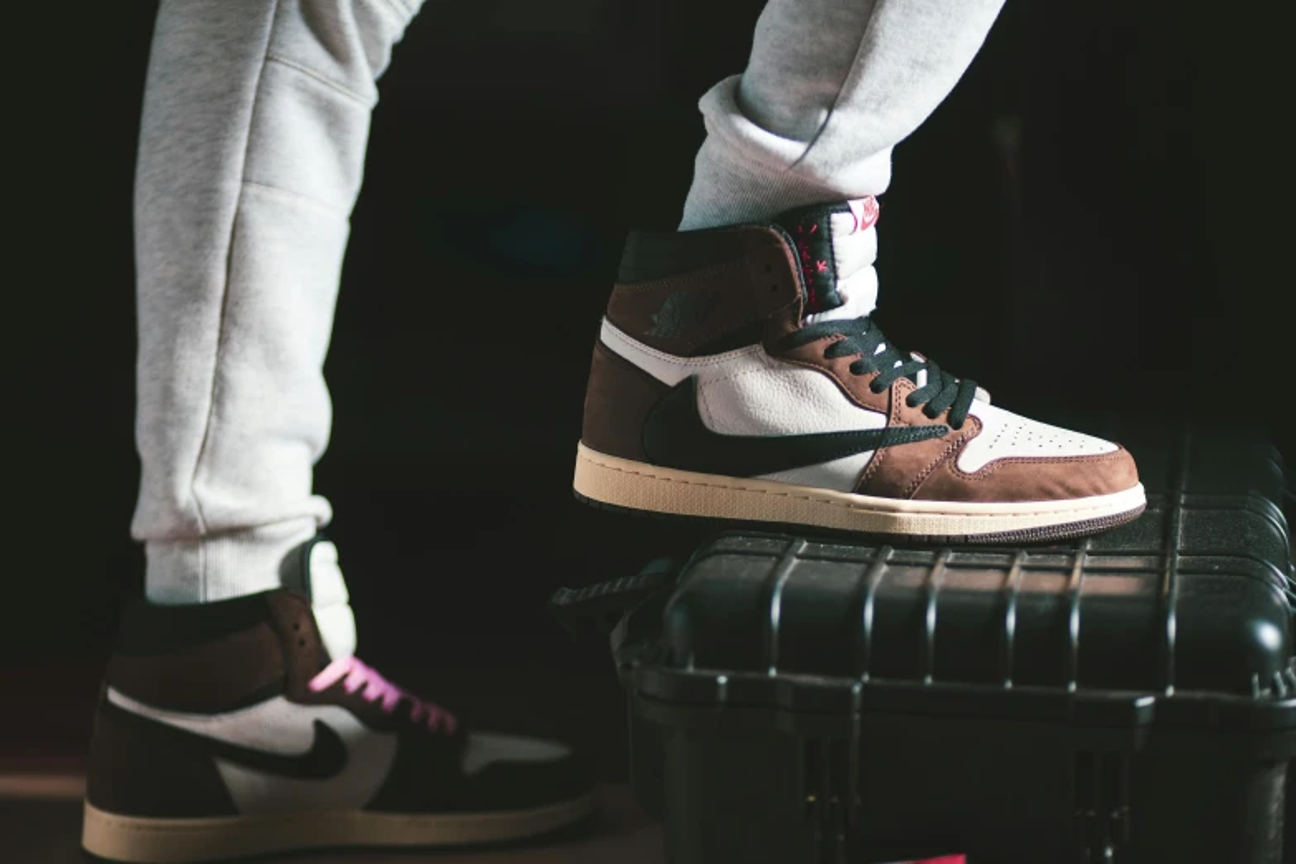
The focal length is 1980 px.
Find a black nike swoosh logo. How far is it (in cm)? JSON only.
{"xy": [755, 452], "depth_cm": 107.2}
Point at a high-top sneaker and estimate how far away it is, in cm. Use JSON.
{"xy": [813, 403], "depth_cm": 106.6}
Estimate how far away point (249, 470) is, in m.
1.117
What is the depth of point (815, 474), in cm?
106.7
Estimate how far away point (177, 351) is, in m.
1.103
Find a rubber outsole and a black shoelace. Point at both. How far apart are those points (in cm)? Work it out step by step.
Rubber outsole: pixel (836, 505), depth: about 106.4 cm
Black shoelace: pixel (891, 366), depth: about 108.1 cm
Difference in the image plane: about 8.1 cm
Depth difference = 108.1 - 106.4 = 1.7 cm
Total distance = sqrt(difference in the image plane^2 + depth difference^2) = sqrt(8.1^2 + 1.7^2) = 8.3 cm
